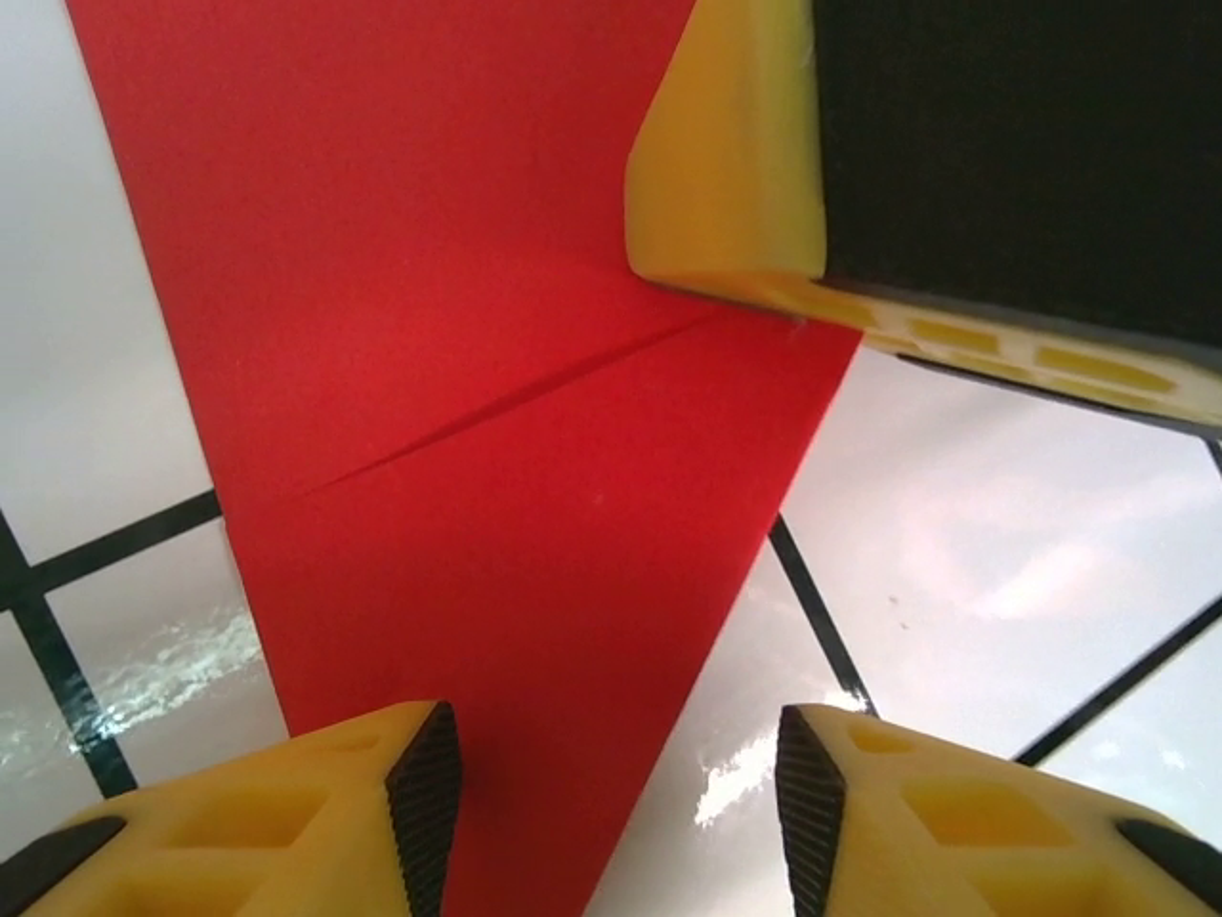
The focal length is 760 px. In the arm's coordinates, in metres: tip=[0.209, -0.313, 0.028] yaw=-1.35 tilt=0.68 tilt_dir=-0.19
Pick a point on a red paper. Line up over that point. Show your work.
Red paper: at (541, 568)
Spot straight below the gripper: (575, 710)
Error right in the picture ~ -0.005 m
Error up in the picture ~ 0.022 m
Picture right, in the arm's axes = (cos(yaw), sin(yaw)) = (cos(-1.35), sin(-1.35)) = (0.219, -0.976)
Picture up, in the arm's axes = (-sin(yaw), cos(yaw)) = (0.976, 0.219)
Move = error right * picture right + error up * picture up = -0.005 * (0.219, -0.976) + 0.022 * (0.976, 0.219) = (0.020, 0.010) m
Goal = tip + move = (0.209, -0.313) + (0.020, 0.010) = (0.229, -0.303) m
Distance to move = sqrt(0.020**2 + 0.010**2) = 0.022 m
Lined up to begin with (within 0.02 m)? 0.022 >= 0.02, so no
